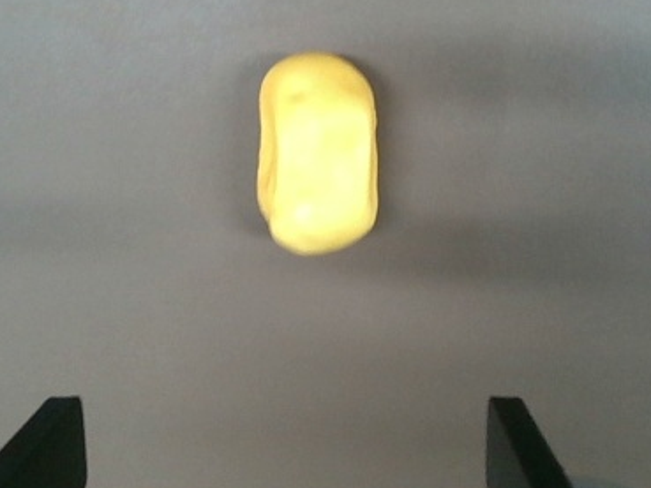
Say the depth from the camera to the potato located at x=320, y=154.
278 millimeters
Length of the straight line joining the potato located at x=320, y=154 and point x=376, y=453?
185 millimeters
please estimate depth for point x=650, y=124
323 millimeters
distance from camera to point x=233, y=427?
380 millimeters
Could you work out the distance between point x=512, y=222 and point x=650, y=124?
81 millimeters
